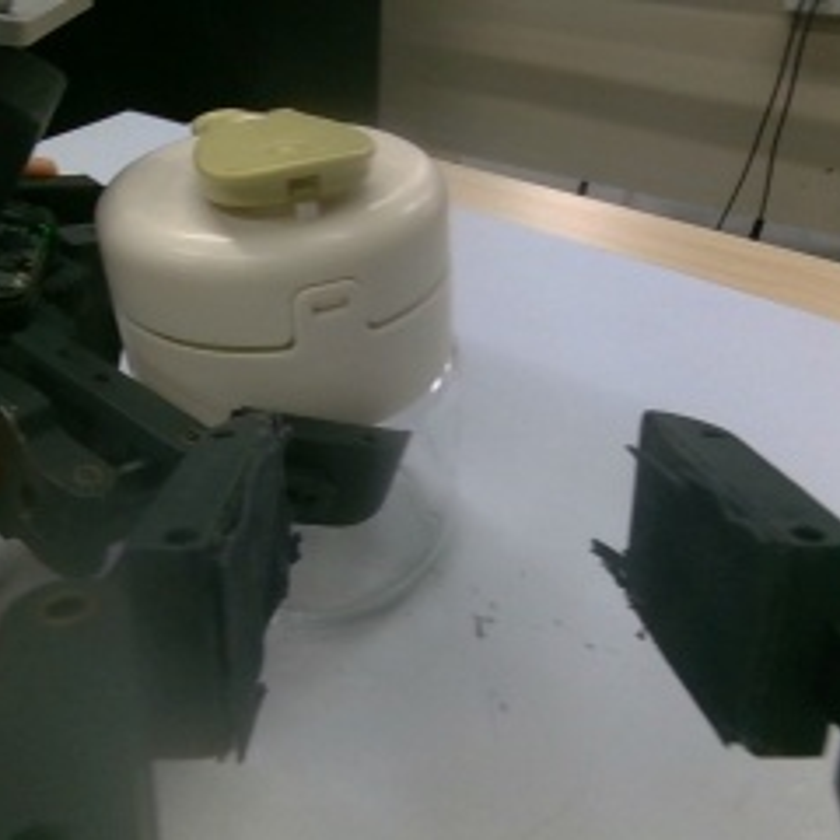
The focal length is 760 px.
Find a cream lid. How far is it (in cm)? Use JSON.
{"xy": [278, 264], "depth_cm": 14.3}
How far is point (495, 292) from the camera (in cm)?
35.4
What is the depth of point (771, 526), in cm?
7.5
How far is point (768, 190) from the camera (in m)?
1.342
